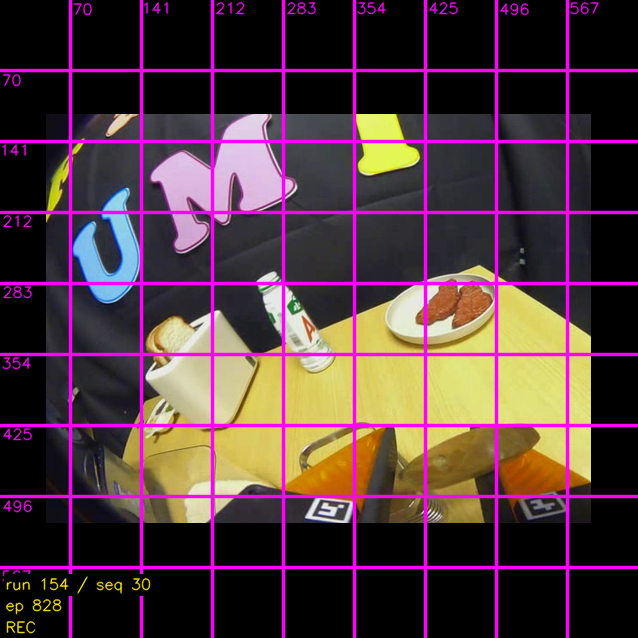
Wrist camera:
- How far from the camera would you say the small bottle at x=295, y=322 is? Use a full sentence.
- The small bottle at x=295, y=322 lies at roughly 46.3 cm from the camera.
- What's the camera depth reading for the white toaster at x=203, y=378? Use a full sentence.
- The distance between the lens and the white toaster at x=203, y=378 is 45.6 cm.
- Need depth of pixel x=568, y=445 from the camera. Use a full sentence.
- The range from the camera to pixel x=568, y=445 is 14.7 cm.
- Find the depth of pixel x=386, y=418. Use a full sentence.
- The estimated depth of pixel x=386, y=418 from the camera is 32.2 cm.
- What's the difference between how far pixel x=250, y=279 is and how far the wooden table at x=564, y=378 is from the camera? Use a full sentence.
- Pixel x=250, y=279 is farther from the camera than the wooden table at x=564, y=378 by 50.6 cm.
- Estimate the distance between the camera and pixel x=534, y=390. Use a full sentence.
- Along the camera's viewing axis, pixel x=534, y=390 is 22.3 cm out.
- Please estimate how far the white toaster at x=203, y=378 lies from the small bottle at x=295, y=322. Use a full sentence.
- The distance separating the white toaster at x=203, y=378 and the small bottle at x=295, y=322 is roughly 20.7 cm.
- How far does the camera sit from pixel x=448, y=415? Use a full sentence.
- The camera's distance to pixel x=448, y=415 comes out to 27.0 cm.
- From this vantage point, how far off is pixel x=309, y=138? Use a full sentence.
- From the lens, pixel x=309, y=138 is about 56.8 cm away.
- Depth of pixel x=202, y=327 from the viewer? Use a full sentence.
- Measured from the camera, pixel x=202, y=327 is 52.2 cm away.
